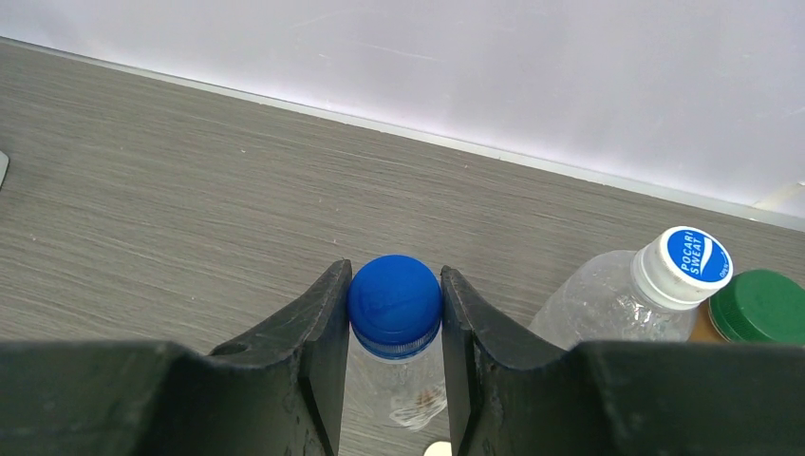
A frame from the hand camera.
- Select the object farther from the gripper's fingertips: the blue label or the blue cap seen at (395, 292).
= blue label
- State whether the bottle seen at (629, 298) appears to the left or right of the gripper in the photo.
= right
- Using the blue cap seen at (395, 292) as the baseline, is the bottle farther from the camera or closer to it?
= farther
